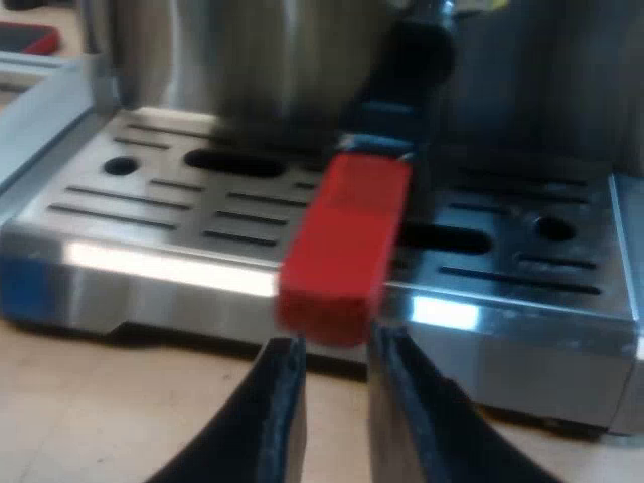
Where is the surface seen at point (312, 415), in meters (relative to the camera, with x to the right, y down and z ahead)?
(-0.008, 0.073, 0.276)

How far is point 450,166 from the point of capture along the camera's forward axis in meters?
0.326

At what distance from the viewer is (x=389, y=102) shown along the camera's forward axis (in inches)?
6.55

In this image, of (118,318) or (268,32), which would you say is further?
(268,32)

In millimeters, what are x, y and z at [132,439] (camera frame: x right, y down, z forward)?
(-86, 81, 268)

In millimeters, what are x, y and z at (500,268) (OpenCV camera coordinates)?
(73, 7, 265)

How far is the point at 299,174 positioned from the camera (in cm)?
32.2

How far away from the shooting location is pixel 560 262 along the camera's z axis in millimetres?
268

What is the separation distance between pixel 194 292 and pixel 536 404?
0.498 ft

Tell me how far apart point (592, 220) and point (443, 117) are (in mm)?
94

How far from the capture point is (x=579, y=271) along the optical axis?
263 millimetres

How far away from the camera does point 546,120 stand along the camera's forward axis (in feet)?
1.045

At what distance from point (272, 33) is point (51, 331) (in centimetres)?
19.2

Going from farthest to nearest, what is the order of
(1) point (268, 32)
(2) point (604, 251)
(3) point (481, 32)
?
(1) point (268, 32) > (3) point (481, 32) > (2) point (604, 251)

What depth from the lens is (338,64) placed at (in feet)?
1.081

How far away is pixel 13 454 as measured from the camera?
0.263 m

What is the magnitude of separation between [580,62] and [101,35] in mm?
252

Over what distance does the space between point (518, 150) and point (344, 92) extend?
3.90 inches

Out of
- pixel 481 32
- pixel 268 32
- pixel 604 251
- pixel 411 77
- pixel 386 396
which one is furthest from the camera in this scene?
pixel 268 32

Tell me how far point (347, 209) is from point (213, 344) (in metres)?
0.185

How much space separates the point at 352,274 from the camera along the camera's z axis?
12.6 centimetres

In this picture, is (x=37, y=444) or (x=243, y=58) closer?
(x=37, y=444)

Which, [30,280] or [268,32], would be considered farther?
[268,32]
